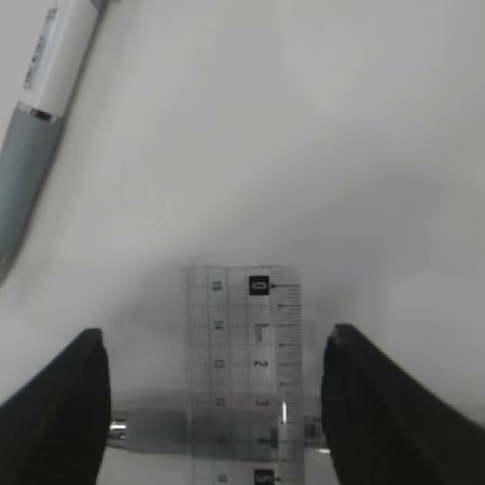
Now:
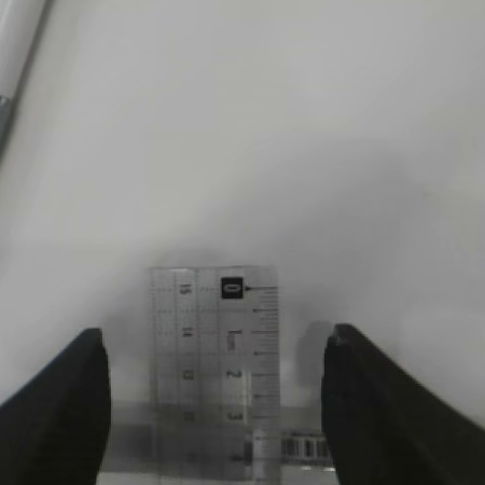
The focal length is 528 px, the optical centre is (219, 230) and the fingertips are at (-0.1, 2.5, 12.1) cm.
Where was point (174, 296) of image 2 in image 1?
[206, 293]
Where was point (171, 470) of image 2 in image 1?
[204, 452]
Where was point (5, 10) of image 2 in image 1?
[59, 38]
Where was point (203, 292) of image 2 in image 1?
[232, 289]
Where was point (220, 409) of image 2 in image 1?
[248, 395]
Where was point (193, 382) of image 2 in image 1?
[224, 370]
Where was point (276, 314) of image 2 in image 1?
[299, 309]
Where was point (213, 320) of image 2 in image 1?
[242, 315]
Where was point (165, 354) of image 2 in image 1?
[199, 345]
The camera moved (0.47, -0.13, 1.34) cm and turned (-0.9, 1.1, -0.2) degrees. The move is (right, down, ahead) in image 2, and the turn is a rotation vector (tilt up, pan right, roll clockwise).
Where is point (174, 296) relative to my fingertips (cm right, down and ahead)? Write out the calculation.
Same point in image 1: (206, 293)
Lens distortion: small
Corrected for the turn = (206, 293) rotated by (0.9, -1.1, 0.2) degrees = (196, 285)
Shift in x = 196 - 174 = 22 px
Pixels from centre = 196 - 219 = -23 px
Depth = (focal length * move right - pixels from centre * move ahead) / shift = (528 * 0.47 - (-23) * 1.34) / 22 = (248.16 - (-30.82)) / 22 = 278.98 / 22 = 12.7 cm
Right of the camera = (x - centre x) * depth / focal length = (174 - 219) * 12.7 / 528 = -1.1 cm
Down from the camera = (y - centre y) * depth / focal length = (296 - 230) * 12.7 / 528 = 1.6 cm
From the fingertips = (right, down, depth) - fingertips = (-1.1, 1.6, 12.7) - (-0.1, 2.5, 12.1) = (-1.0, -0.9, 0.6) cm
If I closed now, would that point be between the fingertips? maybe
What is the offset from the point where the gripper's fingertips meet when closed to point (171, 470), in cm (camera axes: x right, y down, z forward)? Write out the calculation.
Same point in image 1: (204, 452)
Lens distortion: small
Corrected for the turn = (204, 452) rotated by (0.9, -1.1, 0.2) degrees = (193, 442)
Shift in y = 442 - 470 = -28 px
Pixels from centre = 442 - 230 = 212 px
Depth = (focal length * move down - pixels from centre * move ahead) / shift = (528 * (-0.13) - 212 * 1.34) / (-28) = (-68.64 - 284.08) / (-28) = -352.72 / (-28) = 12.6 cm
Right of the camera = (x - centre x) * depth / focal length = (171 - 219) * 12.6 / 528 = -1.1 cm
Down from the camera = (y - centre y) * depth / focal length = (470 - 230) * 12.6 / 528 = 5.7 cm
From the fingertips = (right, down, depth) - fingertips = (-1.1, 5.7, 12.6) - (-0.1, 2.5, 12.1) = (-1.0, 3.2, 0.5) cm
If I closed now, would that point be between the fingertips? no
